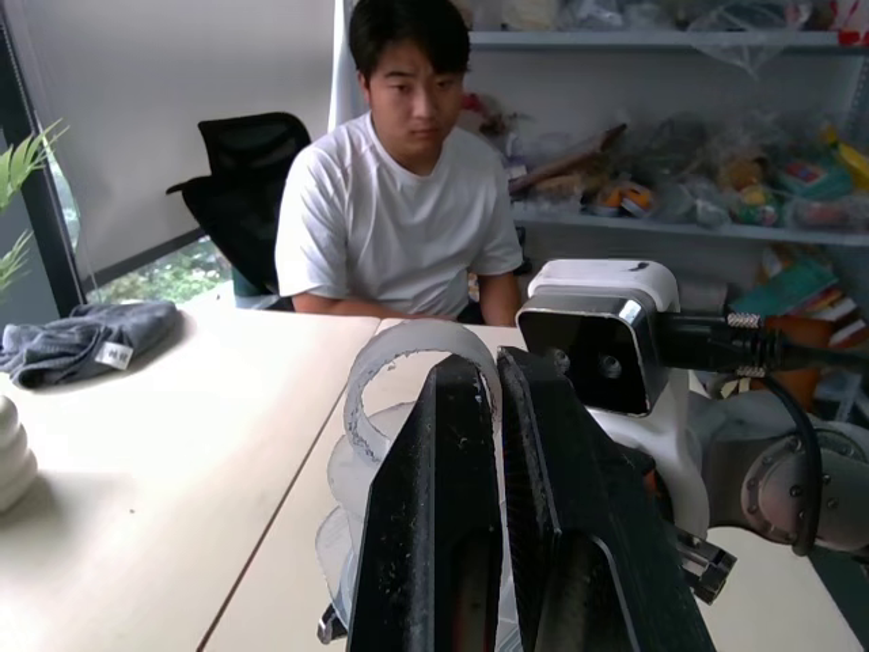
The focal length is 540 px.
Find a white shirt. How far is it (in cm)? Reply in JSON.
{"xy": [382, 234], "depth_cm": 97.5}
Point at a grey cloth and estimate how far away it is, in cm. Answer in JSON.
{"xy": [52, 353], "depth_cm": 57.1}
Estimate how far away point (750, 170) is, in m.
1.410
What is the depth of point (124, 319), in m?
0.629
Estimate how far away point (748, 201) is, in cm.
138.0
